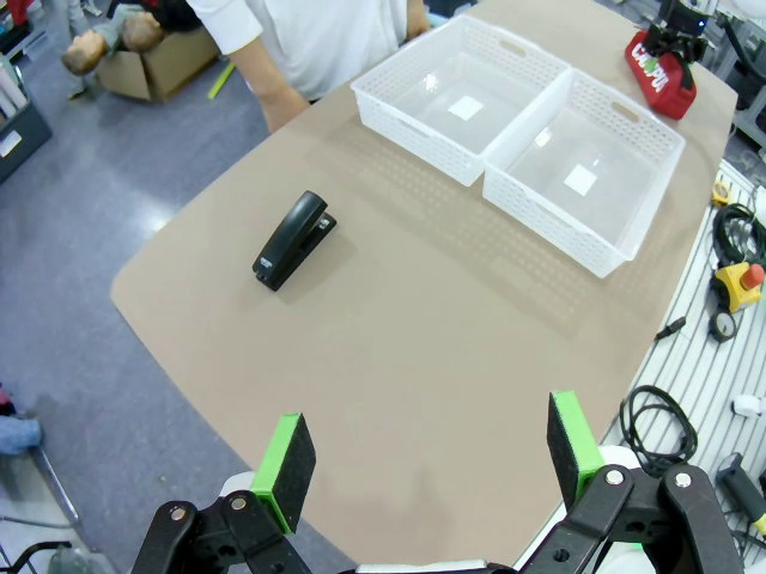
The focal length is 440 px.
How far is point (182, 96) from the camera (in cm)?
199.2
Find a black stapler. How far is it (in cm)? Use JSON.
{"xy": [293, 239], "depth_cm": 48.3}
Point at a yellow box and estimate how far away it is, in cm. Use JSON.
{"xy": [736, 281], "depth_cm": 59.6}
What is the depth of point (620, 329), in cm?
48.4
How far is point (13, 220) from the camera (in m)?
1.71
